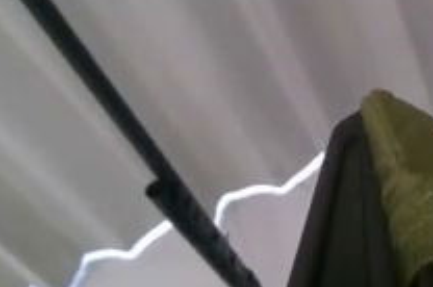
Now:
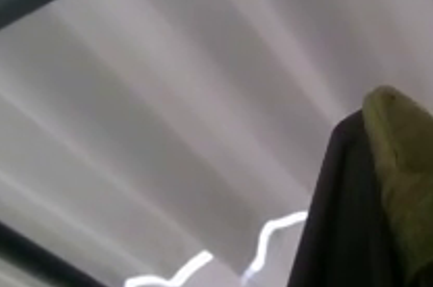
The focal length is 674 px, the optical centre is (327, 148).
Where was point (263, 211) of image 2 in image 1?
[223, 182]
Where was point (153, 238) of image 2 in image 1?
[118, 205]
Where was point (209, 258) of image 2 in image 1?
[167, 228]
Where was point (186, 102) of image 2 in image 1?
[165, 60]
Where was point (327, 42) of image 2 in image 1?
[295, 14]
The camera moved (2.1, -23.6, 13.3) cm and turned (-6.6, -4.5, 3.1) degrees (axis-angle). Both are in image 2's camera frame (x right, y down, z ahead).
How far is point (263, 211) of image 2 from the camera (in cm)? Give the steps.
In image 1: (223, 182)
Lens distortion: small
Without the rotation = (223, 182) rotated by (6.6, 4.5, -3.1) degrees = (277, 108)
Parallax in y = 108 − 211 = -103 px
Pixels from centre = 108 − 148 = -40 px
Depth = (focal length × move down − pixels from centre × move ahead) / parallax = (674 × (-23.6) − (-40) × 13.3) / (-103) = (-15906.4 − (-532)) / (-103) = -15374.4 / (-103) = 149.3 cm
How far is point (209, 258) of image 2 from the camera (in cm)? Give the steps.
In image 1: (167, 228)
Lens distortion: small
Without the rotation = (167, 228) rotated by (6.6, 4.5, -3.1) degrees = (225, 156)
Parallax in y = 156 − 258 = -102 px
Pixels from centre = 156 − 148 = 8 px
Depth = (focal length × move down − pixels from centre × move ahead) / parallax = (674 × (-23.6) − 8 × 13.3) / (-102) = (-15906.4 − 106.4) / (-102) = -16012.8 / (-102) = 157.0 cm
